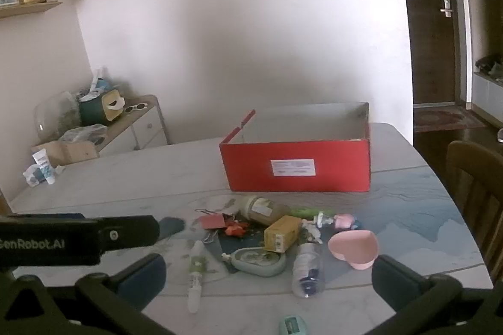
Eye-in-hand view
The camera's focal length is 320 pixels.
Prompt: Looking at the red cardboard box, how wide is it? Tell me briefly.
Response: Width-wise, the red cardboard box comes in at 0.265 m.

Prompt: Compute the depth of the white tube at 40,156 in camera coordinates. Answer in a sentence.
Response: Along the camera's viewing axis, the white tube at 40,156 is 0.836 m out.

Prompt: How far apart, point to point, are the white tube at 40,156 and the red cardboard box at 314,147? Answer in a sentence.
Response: The 3D distance between the white tube at 40,156 and the red cardboard box at 314,147 comes to 0.880 m.

